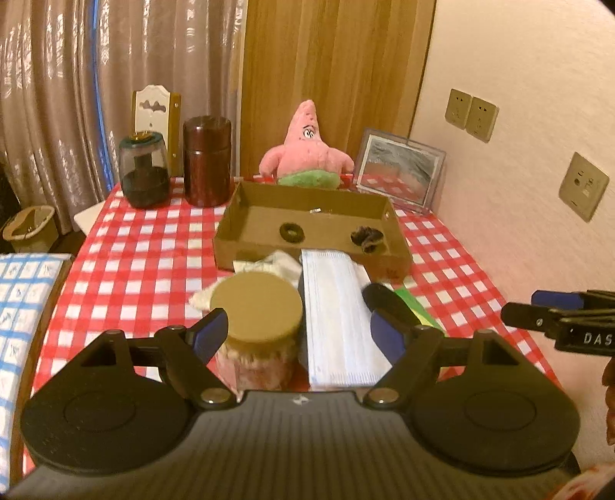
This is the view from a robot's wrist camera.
| distance from camera to the tan-lidded jar at x=256, y=314 | 10.4 inches. |
| distance from camera to the white cloth at x=280, y=264 | 15.4 inches. |
| distance from camera to the open cardboard box at x=227, y=246 | 17.8 inches. |
| distance from camera to the dark jar at x=143, y=173 | 22.0 inches. |
| distance from camera to the pink star plush at x=305, y=148 | 24.7 inches. |
| distance from camera to the brown canister at x=206, y=162 | 22.5 inches. |
